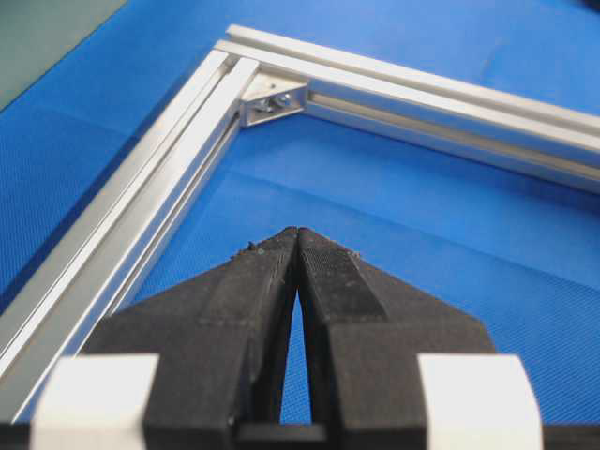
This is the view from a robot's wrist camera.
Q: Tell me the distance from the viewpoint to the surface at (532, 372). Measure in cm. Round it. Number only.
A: 25
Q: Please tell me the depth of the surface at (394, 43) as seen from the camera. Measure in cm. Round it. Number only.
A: 41
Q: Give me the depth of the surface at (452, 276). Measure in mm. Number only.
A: 281
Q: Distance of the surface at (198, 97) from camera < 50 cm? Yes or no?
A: Yes.
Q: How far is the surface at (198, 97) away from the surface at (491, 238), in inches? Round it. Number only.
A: 7
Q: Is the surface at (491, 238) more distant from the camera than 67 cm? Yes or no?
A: No.
